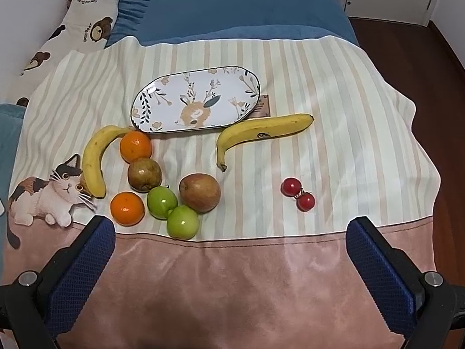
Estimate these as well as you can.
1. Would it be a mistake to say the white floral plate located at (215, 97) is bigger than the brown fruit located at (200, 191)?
no
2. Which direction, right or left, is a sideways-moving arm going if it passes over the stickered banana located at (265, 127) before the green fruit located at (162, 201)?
left
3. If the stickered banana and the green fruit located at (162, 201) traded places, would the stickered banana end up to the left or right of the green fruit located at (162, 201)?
left
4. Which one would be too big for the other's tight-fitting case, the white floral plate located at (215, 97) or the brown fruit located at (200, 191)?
the white floral plate
